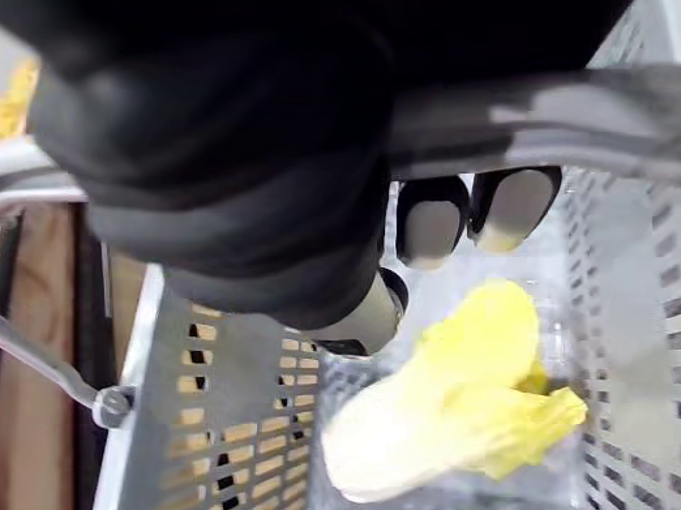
distance from camera to the spot at (415, 146) ... 7cm.
greater camera distance (the spot at (560, 148), the spot at (350, 378)) ... The spot at (350, 378).
pixel of the basket ... (223, 446)
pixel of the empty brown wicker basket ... Empty brown wicker basket not found.
